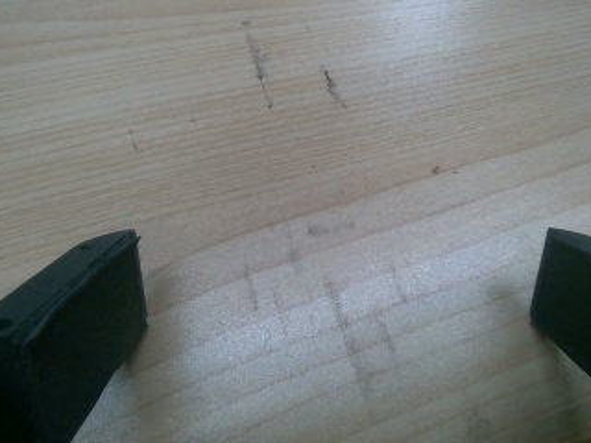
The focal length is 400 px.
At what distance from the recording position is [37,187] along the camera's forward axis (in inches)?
4.52

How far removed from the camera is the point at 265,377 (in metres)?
0.092

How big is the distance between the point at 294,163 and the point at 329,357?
55mm

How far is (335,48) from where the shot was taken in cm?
13.8

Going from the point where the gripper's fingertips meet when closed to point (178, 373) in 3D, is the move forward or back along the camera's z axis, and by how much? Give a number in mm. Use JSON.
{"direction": "back", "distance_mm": 21}

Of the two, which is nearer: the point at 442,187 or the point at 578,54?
the point at 442,187

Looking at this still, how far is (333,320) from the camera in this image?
0.098m

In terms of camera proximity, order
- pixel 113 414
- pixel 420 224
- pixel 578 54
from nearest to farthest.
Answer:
1. pixel 113 414
2. pixel 420 224
3. pixel 578 54

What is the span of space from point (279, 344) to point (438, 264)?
0.045 metres

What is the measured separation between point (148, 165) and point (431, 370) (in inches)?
3.70

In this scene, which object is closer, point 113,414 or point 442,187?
point 113,414

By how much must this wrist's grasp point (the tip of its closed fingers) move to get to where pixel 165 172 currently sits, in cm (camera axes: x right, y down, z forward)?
(-4.8, -2.2, 0.3)

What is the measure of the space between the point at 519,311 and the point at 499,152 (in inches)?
1.89

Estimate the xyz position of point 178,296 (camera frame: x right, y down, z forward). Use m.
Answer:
(-0.029, 0.019, 0.101)

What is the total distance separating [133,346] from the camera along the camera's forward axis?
0.094m

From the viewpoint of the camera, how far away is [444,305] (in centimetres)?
9.9

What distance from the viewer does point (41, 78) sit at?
0.436 ft

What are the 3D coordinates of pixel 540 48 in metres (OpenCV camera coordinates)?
(0.085, -0.060, 0.138)

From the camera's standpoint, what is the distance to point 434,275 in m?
0.102

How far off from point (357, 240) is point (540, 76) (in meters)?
0.088

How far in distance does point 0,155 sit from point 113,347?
83mm

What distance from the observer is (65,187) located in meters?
0.115

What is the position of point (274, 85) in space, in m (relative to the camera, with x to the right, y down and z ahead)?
(-0.007, -0.044, 0.131)

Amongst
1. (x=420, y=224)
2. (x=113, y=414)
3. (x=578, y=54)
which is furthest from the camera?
(x=578, y=54)

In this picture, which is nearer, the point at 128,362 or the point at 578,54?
the point at 128,362

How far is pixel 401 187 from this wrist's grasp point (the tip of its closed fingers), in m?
0.027

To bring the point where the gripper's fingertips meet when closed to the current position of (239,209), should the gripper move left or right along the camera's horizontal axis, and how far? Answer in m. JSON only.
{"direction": "left", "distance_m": 0.025}
